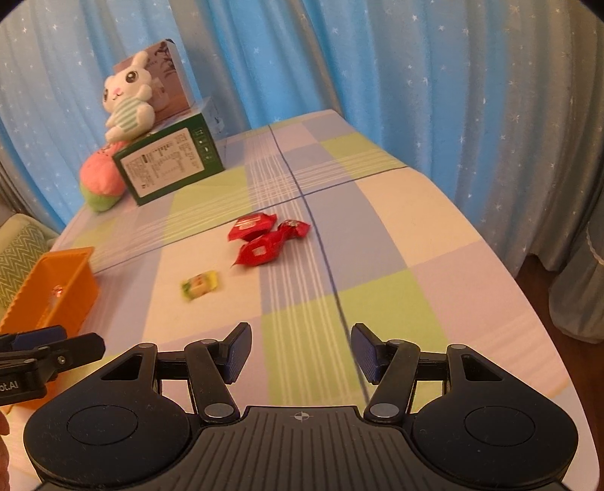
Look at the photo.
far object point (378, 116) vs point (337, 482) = point (378, 116)
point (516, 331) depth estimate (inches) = 7.2
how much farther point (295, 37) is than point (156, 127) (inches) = 3.3
